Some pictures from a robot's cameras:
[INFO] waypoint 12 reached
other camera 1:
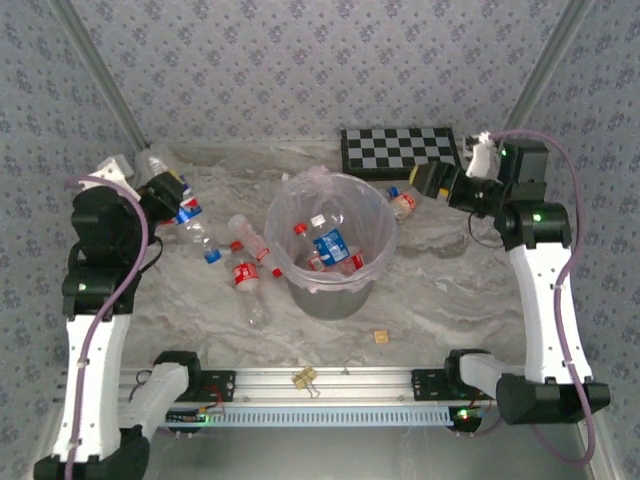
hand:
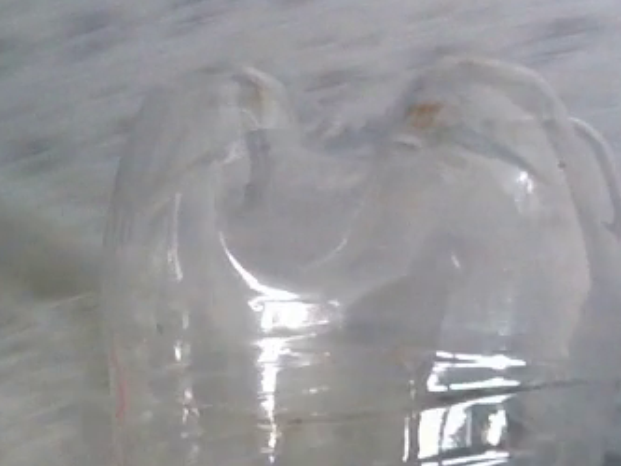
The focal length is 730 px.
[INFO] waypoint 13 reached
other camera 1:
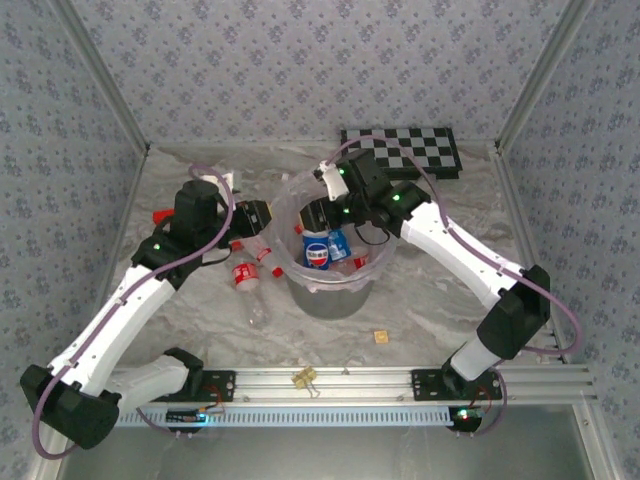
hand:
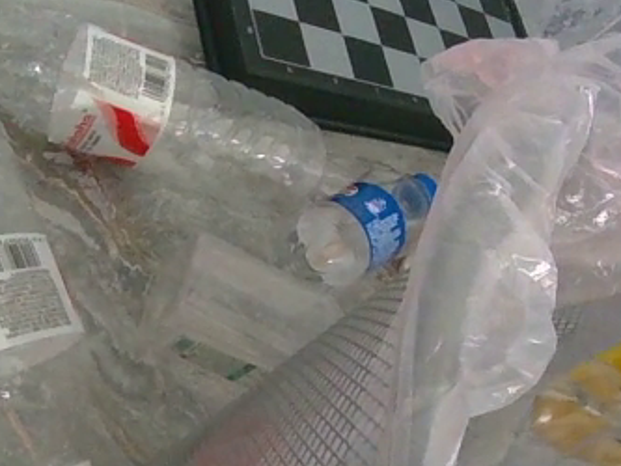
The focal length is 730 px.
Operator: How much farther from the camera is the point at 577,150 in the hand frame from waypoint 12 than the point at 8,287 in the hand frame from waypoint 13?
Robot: 291 mm.
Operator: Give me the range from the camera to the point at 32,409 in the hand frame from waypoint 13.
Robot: Approx. 348 mm.
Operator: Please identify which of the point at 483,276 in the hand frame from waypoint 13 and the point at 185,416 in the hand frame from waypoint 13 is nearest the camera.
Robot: The point at 483,276 in the hand frame from waypoint 13.
